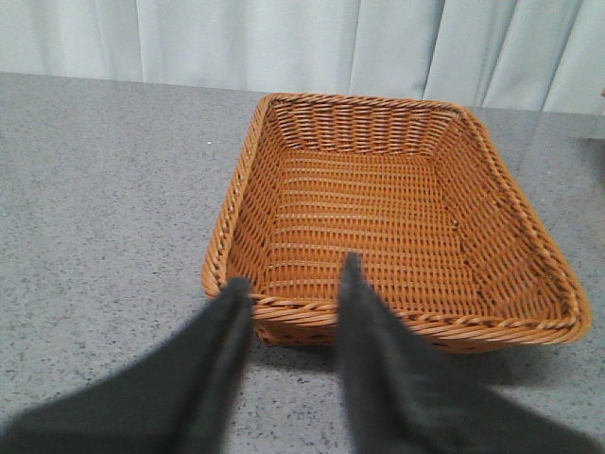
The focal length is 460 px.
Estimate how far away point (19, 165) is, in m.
0.50
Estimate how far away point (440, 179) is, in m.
0.50
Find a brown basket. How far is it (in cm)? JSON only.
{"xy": [397, 218], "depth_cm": 44.3}
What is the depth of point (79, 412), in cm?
6.2
